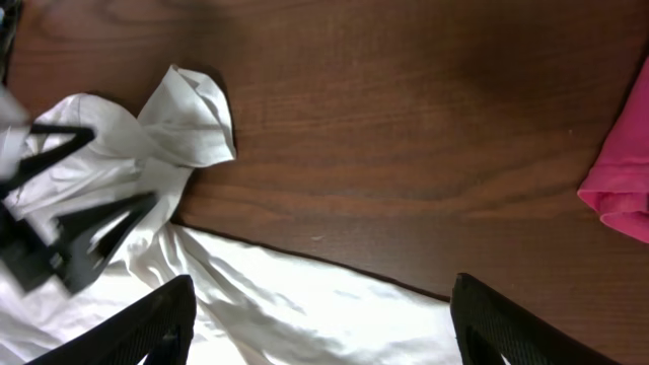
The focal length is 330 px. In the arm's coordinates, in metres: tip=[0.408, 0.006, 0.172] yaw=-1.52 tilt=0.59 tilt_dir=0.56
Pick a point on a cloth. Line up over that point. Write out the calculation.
Cloth: at (294, 310)
Spot straight below the gripper: (391, 242)
Gap right in the image ≈ -0.084 m
Gap up in the image ≈ -0.063 m
Image right, in the arm's axes = (cos(yaw), sin(yaw)) = (cos(-1.52), sin(-1.52)) = (0.051, -0.999)
Image up, in the arm's axes = (-sin(yaw), cos(yaw)) = (0.999, 0.051)
Move = gap right * image right + gap up * image up = -0.084 * (0.051, -0.999) + (-0.063) * (0.999, 0.051) = (-0.067, 0.081) m
New position = tip + move = (0.408, 0.006) + (-0.067, 0.081) = (0.341, 0.087) m
Length of the move = sqrt((-0.067)^2 + 0.081^2) = 0.105 m
Lined up before moving (within 0.02 m)? 0.105 >= 0.02, so no
